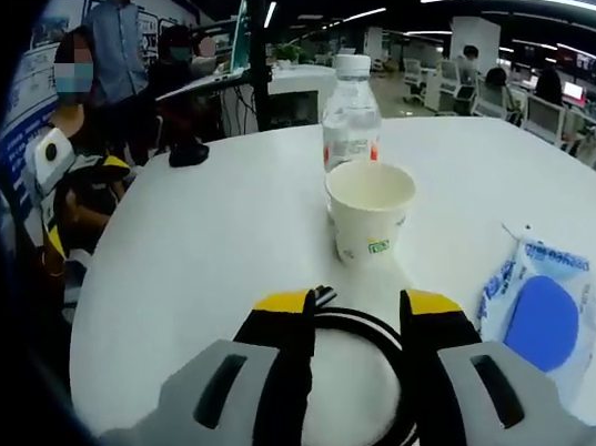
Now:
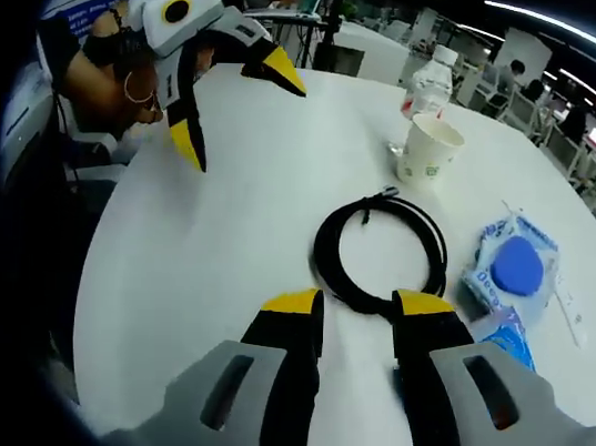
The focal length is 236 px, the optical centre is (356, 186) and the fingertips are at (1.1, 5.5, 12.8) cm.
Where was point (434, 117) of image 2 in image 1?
[366, 160]
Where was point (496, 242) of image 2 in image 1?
[505, 301]
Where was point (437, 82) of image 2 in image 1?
[351, 108]
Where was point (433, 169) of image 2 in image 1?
[379, 244]
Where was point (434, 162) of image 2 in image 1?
[376, 237]
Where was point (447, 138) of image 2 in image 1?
[389, 194]
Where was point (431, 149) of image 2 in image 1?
[365, 222]
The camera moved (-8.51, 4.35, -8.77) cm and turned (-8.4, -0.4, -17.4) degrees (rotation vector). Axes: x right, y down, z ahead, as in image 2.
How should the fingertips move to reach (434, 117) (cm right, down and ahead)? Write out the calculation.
Same point in image 1: (366, 160)
Lens distortion: too large to triangulate
Estimated depth ≈ 29.9 cm
Right of the camera ≈ 10.6 cm
Down from the camera ≈ -9.5 cm
From the fingertips = (right, down, depth) - fingertips = (10.6, -9.5, 29.9) - (1.1, 5.5, 12.8) = (9.5, -15.0, 17.1) cm
Between the fingers? no
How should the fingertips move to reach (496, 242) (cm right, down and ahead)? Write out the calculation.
Same point in image 1: (505, 301)
Lens distortion: too large to triangulate
Estimated depth ≈ 27.0 cm
Right of the camera ≈ 18.8 cm
Down from the camera ≈ 7.5 cm
From the fingertips = (right, down, depth) - fingertips = (18.8, 7.5, 27.0) - (1.1, 5.5, 12.8) = (17.7, 2.0, 14.2) cm
Between the fingers? no
